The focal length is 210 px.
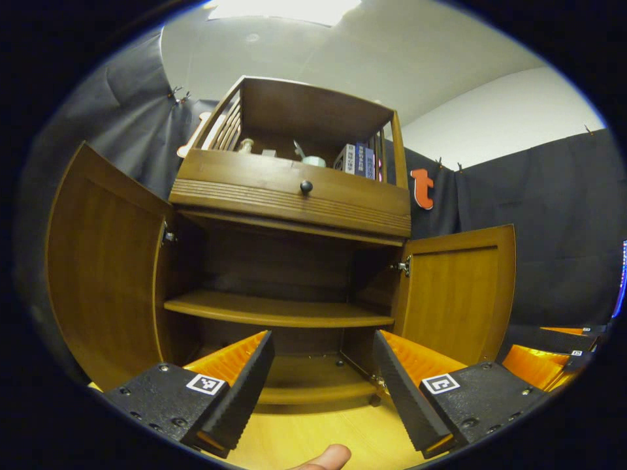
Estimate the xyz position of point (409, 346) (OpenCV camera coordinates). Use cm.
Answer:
(6.0, 8.1, 10.5)

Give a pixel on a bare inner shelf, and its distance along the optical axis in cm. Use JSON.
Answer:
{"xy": [272, 311], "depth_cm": 43.4}

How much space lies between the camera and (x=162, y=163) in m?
0.654

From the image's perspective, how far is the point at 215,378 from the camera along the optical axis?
7.2 centimetres

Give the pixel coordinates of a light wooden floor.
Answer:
(325, 437)

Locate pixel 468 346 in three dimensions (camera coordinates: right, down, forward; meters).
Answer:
(0.254, 0.211, 0.225)

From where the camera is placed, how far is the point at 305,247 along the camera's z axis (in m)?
0.712

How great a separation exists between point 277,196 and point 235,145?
51.3cm

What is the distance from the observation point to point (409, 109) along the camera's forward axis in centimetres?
154.5

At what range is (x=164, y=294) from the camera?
1.091ft

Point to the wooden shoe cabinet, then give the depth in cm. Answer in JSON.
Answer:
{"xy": [292, 195], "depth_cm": 39.8}

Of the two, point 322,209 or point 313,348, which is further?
point 313,348

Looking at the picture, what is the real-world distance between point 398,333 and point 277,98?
872mm

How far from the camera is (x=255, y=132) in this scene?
0.744 meters

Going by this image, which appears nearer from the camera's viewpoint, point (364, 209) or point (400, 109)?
point (364, 209)

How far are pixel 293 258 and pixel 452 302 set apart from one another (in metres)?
0.515

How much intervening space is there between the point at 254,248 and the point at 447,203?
1052mm

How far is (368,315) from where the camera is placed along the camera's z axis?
18.71 inches

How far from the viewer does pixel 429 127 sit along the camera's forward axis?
57.05 inches

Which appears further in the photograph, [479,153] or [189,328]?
[479,153]
